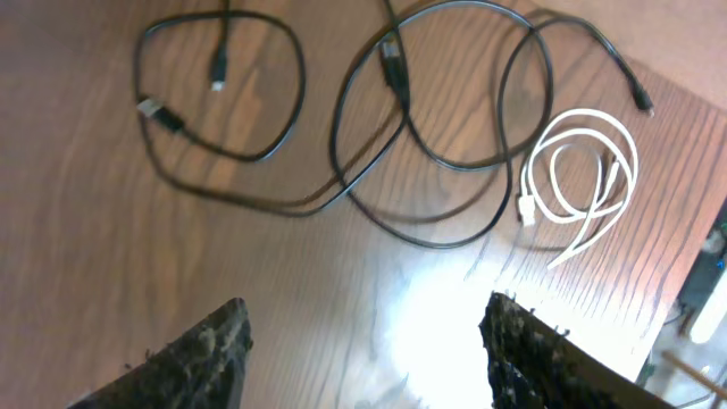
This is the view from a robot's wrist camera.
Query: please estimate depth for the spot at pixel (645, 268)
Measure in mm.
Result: Approx. 362 mm
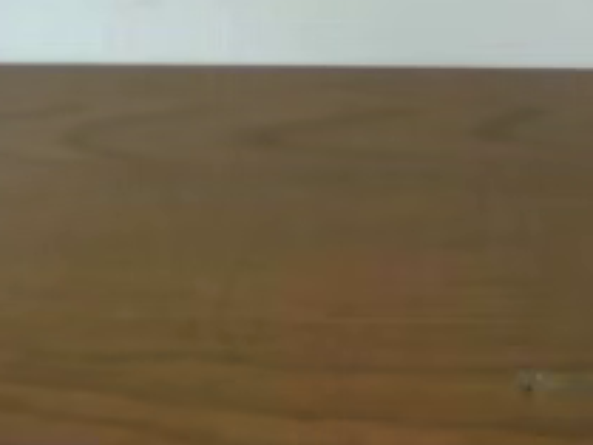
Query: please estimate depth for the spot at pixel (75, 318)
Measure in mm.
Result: Approx. 414 mm
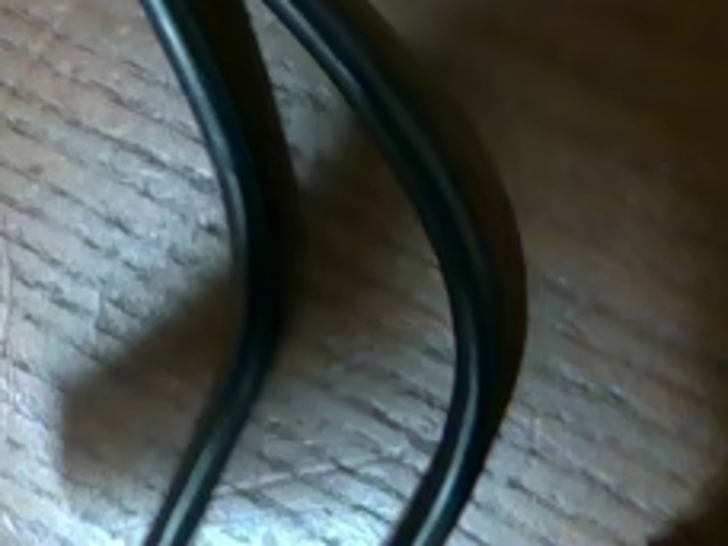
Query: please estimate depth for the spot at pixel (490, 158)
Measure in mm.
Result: Approx. 91 mm
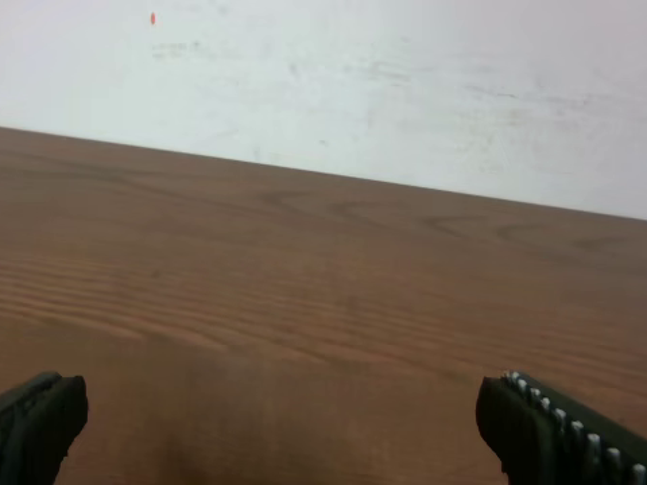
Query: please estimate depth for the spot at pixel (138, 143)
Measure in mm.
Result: Approx. 589 mm
